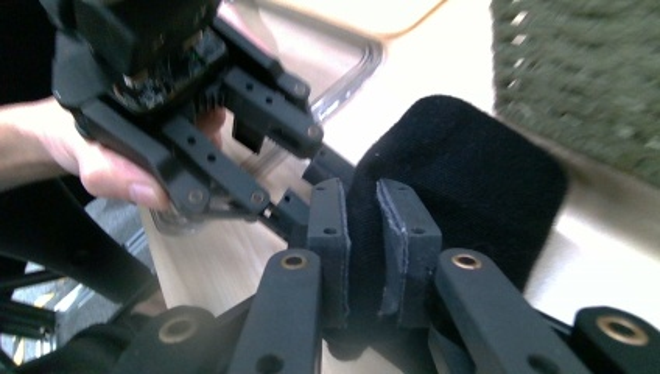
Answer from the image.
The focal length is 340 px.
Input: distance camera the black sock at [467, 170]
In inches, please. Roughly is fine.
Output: Approximately 4 inches.
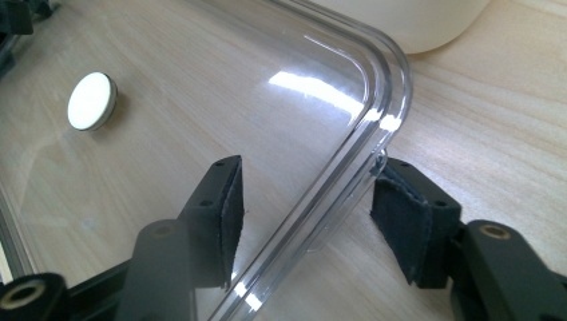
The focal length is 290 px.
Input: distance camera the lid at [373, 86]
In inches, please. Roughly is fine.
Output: Approximately 5 inches.
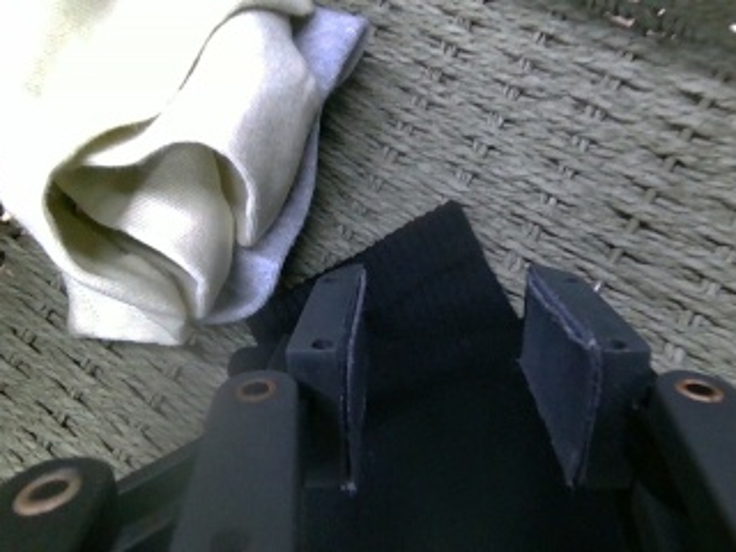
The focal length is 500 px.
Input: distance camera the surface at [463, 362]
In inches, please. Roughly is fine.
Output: Approximately 6 inches.
